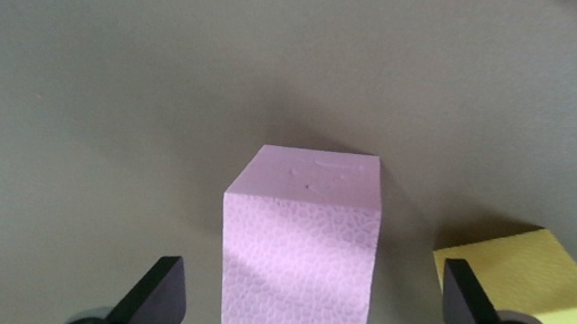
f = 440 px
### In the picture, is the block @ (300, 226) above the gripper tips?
Yes

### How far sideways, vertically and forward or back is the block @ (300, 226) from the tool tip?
0.2 inches left, 0.8 inches up, 0.1 inches forward

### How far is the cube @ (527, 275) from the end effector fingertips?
Roughly 3.9 inches

